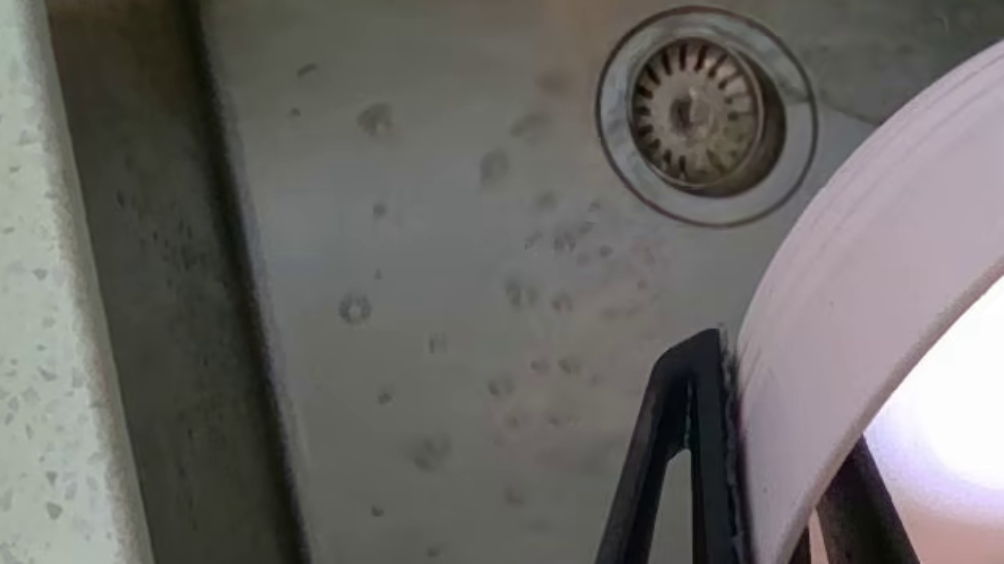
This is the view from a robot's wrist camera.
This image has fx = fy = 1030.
Question: Turning the picture 90 degrees anticlockwise into portrait, which half would hold the drain strainer, the bottom or top?
[A] top [B] bottom
Answer: A

Question: To move the drain strainer closer to the middle of the picture, which way would it have to go, left or right?
[A] right [B] left
Answer: B

